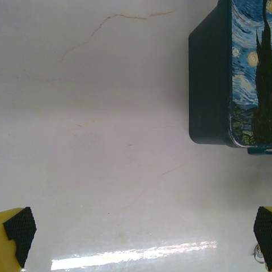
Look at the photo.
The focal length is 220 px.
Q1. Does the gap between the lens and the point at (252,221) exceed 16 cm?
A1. Yes

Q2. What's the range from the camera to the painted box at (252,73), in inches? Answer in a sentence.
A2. In this image, the depth of the painted box at (252,73) is roughly 6.7 in.

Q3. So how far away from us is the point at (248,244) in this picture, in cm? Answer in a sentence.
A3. The point at (248,244) is at a depth of 24.8 cm.

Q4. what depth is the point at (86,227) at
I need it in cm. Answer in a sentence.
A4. The distance between the lens and the point at (86,227) is 21.1 cm.

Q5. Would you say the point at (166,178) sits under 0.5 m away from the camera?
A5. Yes

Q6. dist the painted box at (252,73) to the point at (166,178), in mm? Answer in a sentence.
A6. The vector from the painted box at (252,73) to the point at (166,178) has a length of 124 mm.

